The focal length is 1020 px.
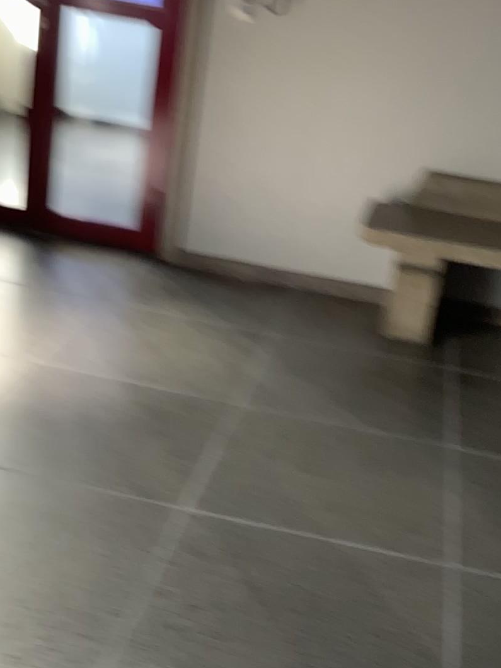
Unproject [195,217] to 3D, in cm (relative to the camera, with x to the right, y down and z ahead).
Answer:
(-24, -52, 448)

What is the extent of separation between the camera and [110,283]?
13.7 ft

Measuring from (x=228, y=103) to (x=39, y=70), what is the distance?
923 mm

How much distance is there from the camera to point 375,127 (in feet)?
13.8

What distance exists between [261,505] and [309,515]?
13 centimetres

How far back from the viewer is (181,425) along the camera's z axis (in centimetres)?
307

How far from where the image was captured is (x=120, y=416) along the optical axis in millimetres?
3066

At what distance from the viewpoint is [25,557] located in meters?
2.36

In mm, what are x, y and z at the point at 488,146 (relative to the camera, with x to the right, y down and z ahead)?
(987, -776, 4152)

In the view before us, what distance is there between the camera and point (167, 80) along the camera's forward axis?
14.3 feet

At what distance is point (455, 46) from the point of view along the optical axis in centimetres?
404

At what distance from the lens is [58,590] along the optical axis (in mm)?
2263

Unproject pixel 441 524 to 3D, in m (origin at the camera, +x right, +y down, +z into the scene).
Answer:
(0.51, 0.51, 2.73)

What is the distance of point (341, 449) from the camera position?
3.07 metres
